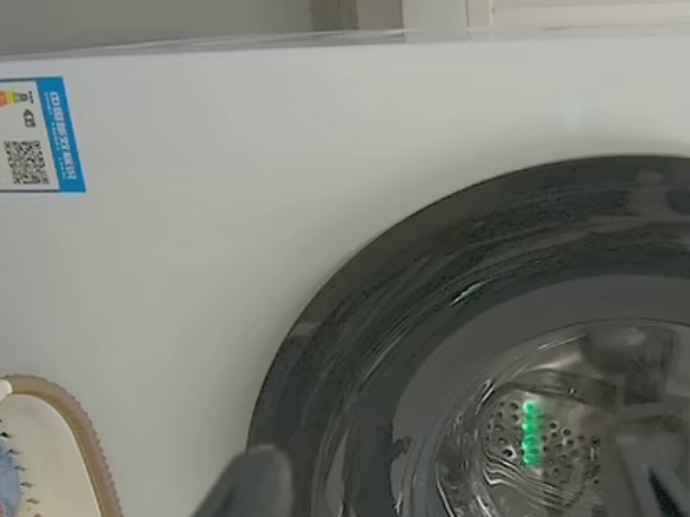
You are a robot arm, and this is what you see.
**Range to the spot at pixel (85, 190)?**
About 50.6 centimeters.

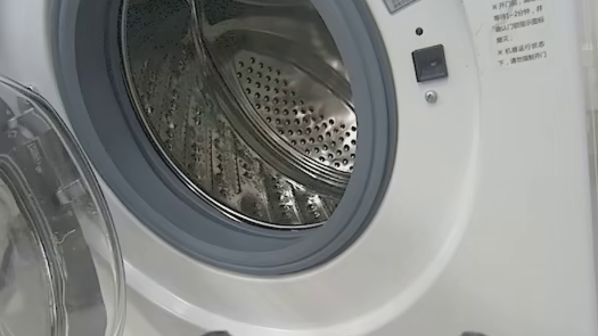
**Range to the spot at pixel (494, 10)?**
About 33.0 centimeters.

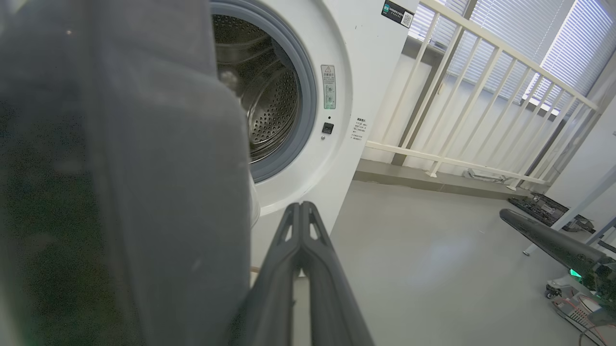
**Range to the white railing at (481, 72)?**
About 126.7 centimeters.

